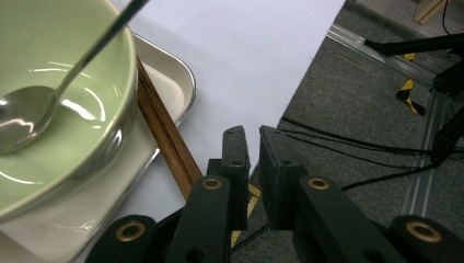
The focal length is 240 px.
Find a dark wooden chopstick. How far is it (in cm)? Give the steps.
Pixel: (174, 150)
Opposite edges: (152, 133), (173, 122)
Span in the image = √((173 − 152)² + (133 − 122)²) = 24 px
Physical span ≈ 1.4 cm
Depth = focal length × physical span ÷ span in the image = 240 × 1.4 ÷ 24 = 14.0 cm
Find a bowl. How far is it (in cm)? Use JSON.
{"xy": [50, 29], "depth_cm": 12.9}
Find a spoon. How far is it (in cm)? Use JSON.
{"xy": [27, 104], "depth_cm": 13.0}
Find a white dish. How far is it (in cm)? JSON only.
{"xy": [45, 237], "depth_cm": 12.6}
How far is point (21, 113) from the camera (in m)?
0.129
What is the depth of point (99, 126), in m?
0.144
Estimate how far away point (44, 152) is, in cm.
13.4
